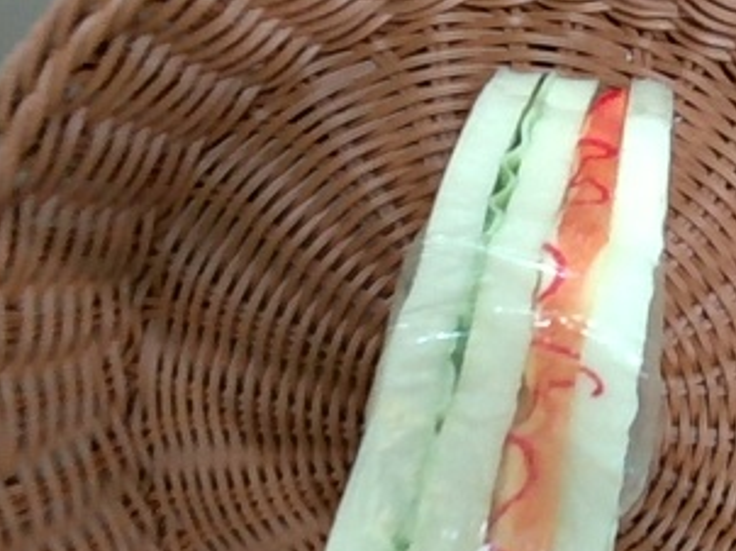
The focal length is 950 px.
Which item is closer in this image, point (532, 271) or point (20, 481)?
point (532, 271)

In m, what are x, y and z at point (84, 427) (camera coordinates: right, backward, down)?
(-0.076, -0.274, 0.042)

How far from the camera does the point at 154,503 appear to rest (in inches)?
11.28

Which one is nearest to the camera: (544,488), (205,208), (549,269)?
(544,488)

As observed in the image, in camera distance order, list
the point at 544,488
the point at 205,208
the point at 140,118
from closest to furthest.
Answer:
the point at 544,488 < the point at 140,118 < the point at 205,208

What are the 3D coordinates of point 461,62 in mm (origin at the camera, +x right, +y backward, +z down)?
(26, -256, -57)

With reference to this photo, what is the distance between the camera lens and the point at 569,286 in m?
0.188

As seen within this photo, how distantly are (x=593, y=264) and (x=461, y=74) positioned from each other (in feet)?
0.282

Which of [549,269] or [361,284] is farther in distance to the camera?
[361,284]

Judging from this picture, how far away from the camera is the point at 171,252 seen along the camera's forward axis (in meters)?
0.276

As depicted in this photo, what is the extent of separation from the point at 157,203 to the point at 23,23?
66 millimetres

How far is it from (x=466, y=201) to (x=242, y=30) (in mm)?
77

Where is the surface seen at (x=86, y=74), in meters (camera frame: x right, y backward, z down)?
(-0.064, -0.234, -0.046)

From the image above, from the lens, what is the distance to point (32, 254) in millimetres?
252

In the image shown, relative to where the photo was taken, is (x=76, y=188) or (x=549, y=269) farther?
(x=76, y=188)

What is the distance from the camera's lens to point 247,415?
0.277 meters

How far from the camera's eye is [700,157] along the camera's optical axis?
9.61 inches

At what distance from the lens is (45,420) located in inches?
10.47

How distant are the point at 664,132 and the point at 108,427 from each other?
0.174m

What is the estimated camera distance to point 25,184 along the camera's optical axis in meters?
0.242

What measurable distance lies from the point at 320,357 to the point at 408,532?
0.379 ft

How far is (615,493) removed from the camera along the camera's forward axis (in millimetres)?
166

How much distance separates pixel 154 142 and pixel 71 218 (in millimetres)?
28
